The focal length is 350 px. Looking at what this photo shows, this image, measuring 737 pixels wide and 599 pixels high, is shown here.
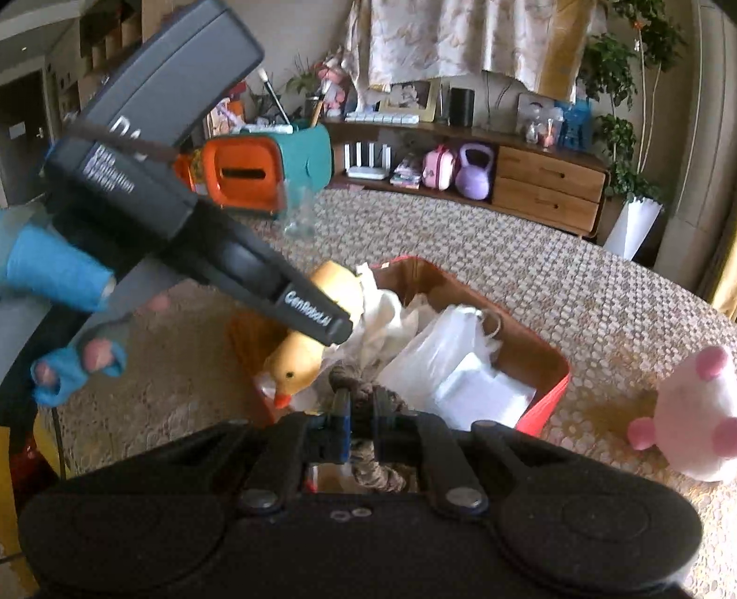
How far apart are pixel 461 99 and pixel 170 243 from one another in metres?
1.817

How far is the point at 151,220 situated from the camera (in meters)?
0.090

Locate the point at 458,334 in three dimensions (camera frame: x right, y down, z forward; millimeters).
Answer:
(62, 24, 233)

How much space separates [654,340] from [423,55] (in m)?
1.693

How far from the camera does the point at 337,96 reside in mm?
1762

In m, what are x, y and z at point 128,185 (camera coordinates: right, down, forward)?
(-0.072, -0.035, 0.083)

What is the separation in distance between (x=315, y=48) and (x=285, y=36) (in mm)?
267

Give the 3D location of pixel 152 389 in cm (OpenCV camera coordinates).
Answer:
(-19.1, 7.7, 25.8)

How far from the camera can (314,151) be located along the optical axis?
0.519 meters

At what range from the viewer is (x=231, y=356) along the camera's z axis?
29.5 cm

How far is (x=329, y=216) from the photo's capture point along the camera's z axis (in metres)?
0.556

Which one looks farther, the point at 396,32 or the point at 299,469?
the point at 396,32

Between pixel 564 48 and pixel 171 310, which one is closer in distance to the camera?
pixel 171 310

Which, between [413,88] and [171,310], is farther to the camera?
[413,88]

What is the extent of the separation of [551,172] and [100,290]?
158.4 centimetres

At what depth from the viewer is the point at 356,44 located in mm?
1508

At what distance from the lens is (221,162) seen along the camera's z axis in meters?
0.516

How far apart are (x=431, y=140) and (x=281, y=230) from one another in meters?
1.402

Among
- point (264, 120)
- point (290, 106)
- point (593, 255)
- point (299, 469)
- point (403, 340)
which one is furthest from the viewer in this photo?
point (290, 106)

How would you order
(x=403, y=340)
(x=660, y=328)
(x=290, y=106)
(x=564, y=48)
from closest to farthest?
(x=403, y=340), (x=660, y=328), (x=564, y=48), (x=290, y=106)

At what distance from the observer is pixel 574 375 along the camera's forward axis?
0.906 feet

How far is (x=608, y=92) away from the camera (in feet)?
3.519

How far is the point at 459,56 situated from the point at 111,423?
1837 millimetres
